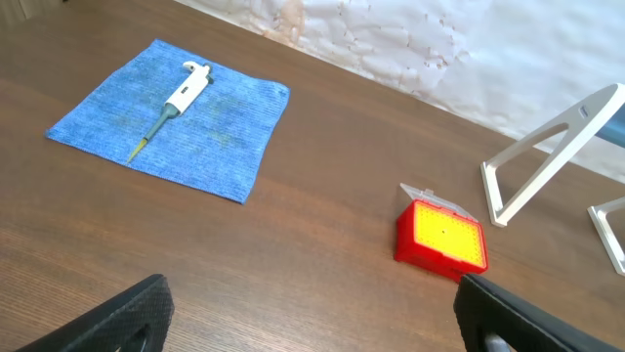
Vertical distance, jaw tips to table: 0.308 m.
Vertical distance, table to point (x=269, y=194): 0.000 m.
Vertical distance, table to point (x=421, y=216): 0.057 m.
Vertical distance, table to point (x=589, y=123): 0.219 m.
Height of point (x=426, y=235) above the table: 0.058 m.
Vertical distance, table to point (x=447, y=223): 0.056 m.
